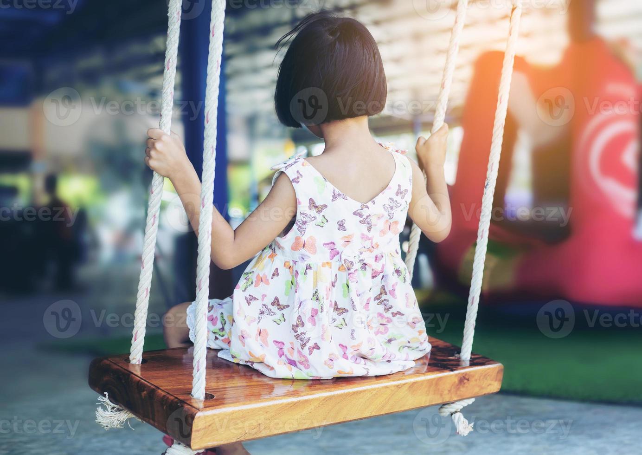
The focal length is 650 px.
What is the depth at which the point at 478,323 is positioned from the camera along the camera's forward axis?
11.0 ft

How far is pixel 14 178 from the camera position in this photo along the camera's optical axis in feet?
19.3

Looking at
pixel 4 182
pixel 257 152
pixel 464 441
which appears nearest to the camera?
pixel 464 441

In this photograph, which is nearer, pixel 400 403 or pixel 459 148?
pixel 400 403

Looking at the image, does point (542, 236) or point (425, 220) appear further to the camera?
point (542, 236)

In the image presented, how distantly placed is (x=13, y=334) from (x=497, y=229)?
2981 millimetres

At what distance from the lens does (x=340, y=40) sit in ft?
3.76

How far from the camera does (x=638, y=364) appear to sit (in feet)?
9.11

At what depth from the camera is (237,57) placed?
3945 millimetres

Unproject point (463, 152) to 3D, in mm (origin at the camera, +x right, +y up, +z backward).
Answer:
(709, 374, -3219)

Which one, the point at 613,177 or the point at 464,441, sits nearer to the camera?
the point at 464,441

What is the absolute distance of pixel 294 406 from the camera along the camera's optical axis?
3.28 ft

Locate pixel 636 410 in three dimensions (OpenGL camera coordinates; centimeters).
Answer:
(116, -67, -237)

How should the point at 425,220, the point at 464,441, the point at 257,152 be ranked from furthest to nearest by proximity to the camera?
1. the point at 257,152
2. the point at 464,441
3. the point at 425,220

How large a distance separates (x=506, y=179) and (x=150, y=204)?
244cm

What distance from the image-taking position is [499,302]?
3.25 meters

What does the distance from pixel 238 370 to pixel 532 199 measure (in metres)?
2.33

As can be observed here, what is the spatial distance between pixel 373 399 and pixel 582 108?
232 centimetres

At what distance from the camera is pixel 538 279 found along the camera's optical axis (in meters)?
3.10

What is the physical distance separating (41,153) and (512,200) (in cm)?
451

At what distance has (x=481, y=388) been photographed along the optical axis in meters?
1.24

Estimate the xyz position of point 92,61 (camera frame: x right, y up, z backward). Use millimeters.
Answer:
(-1985, 1437, -5605)

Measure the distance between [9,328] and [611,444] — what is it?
365cm
